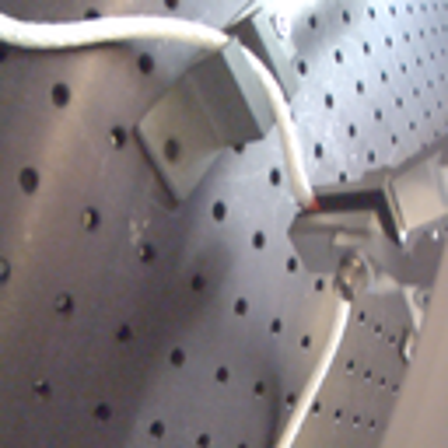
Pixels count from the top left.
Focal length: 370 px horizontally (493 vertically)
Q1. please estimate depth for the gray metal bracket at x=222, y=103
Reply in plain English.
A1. Depth: 13.4 cm.

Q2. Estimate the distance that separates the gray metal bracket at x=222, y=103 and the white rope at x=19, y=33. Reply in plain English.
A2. Roughly 7.4 cm.

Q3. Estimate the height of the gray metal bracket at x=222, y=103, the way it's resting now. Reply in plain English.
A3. Its top is 2.8 cm up.

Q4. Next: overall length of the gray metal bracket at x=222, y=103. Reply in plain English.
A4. It's 4.2 cm long.

